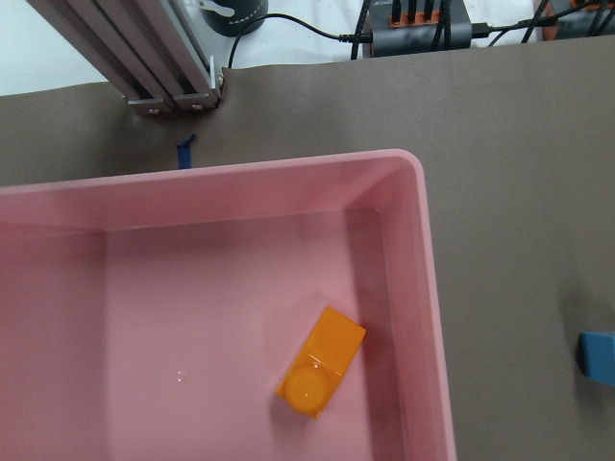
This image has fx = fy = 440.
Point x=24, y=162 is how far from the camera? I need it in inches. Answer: 13.7
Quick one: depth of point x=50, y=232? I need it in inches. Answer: 13.1
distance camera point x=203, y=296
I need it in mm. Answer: 325
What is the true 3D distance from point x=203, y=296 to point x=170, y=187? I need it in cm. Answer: 10.4
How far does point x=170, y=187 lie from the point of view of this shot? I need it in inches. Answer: 9.8
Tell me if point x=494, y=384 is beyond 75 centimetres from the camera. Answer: no
